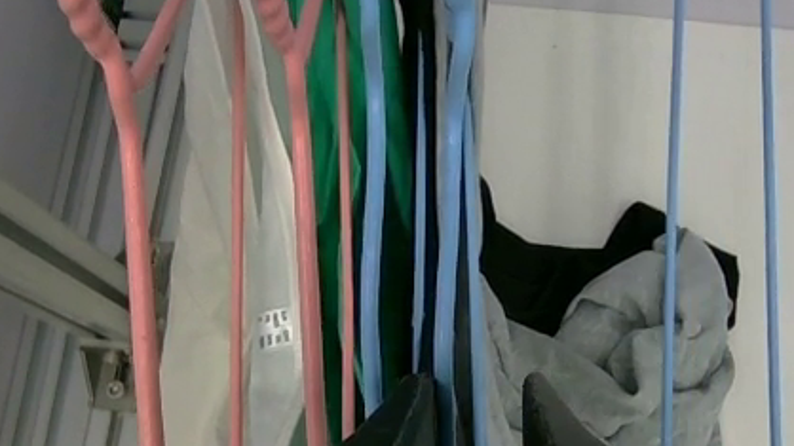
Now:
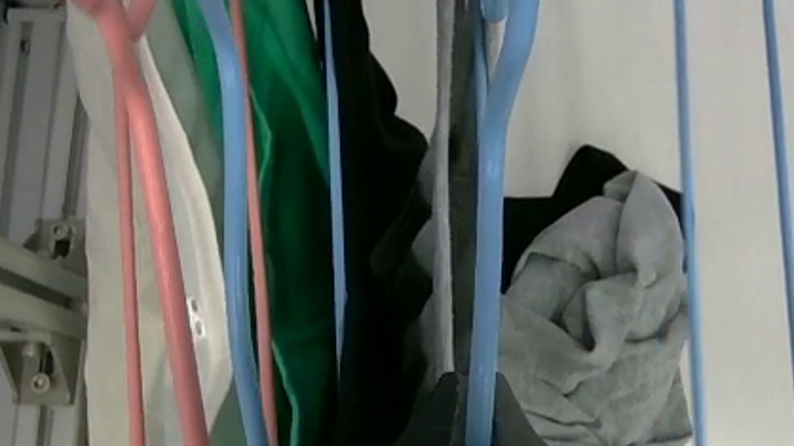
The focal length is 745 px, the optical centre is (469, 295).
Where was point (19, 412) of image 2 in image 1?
[92, 415]
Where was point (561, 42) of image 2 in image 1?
[619, 105]
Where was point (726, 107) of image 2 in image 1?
[775, 174]
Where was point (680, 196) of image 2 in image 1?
[733, 258]
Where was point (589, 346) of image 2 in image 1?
[633, 391]
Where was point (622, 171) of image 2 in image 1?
[671, 229]
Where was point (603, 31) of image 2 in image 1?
[659, 96]
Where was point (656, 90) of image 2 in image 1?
[708, 154]
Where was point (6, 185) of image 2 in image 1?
[97, 206]
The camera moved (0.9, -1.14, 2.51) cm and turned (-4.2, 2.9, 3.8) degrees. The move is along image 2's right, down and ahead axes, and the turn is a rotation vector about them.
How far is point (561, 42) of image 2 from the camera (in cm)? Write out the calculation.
Match in image 1: (619, 105)
Lens distortion: small
Corrected for the turn = (619, 105) rotated by (4.2, -2.9, -3.8) degrees = (568, 39)
Disparity in x = 568 - 561 = 7 px, too small to triangulate
Estimated depth ~ 57.8 cm
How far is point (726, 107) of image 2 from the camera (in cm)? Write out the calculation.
Match in image 1: (775, 174)
Lens distortion: small
Corrected for the turn = (775, 174) rotated by (4.2, -2.9, -3.8) degrees = (726, 101)
Disparity in y = 101 - 107 = -6 px, too small to triangulate
Estimated depth ~ 57.8 cm
